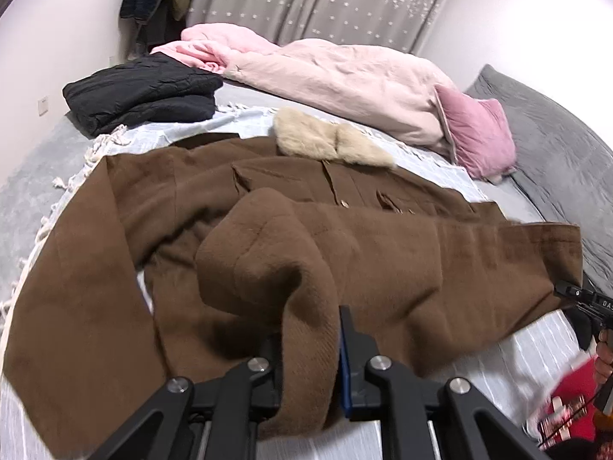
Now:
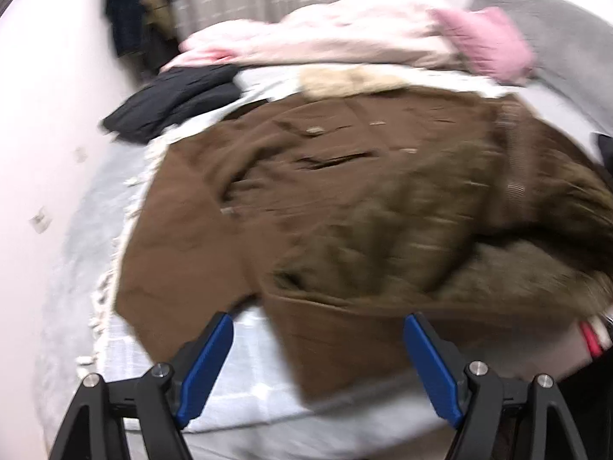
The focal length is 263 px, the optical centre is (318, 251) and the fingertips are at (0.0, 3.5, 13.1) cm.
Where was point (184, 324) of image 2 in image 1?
[77, 426]
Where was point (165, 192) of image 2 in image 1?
[77, 230]
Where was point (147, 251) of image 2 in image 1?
[43, 307]
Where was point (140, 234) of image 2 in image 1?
[38, 281]
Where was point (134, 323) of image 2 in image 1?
[23, 402]
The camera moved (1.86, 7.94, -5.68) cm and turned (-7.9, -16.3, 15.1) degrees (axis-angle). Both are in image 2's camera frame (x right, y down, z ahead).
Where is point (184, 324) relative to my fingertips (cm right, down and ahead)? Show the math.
Same point in image 1: (77, 426)
Lens distortion: too large to triangulate
Depth ≈ 20.7 cm
Right of the camera ≈ -11.9 cm
Down from the camera ≈ 6.5 cm
Offset = (right, down, depth) - fingertips = (-11.9, 6.5, 20.7) - (0.0, 3.5, 13.1) = (-11.9, 3.0, 7.6) cm
Is that point where the fingertips would close? no
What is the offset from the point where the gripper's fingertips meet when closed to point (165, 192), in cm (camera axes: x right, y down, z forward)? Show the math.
Same point in image 1: (77, 230)
Lens distortion: too large to triangulate
Depth ≈ 28.1 cm
Right of the camera ≈ -18.9 cm
Down from the camera ≈ -7.3 cm
Offset = (right, down, depth) - fingertips = (-18.9, -7.3, 28.1) - (0.0, 3.5, 13.1) = (-18.9, -10.8, 15.0) cm
Is that point where the fingertips would close? no
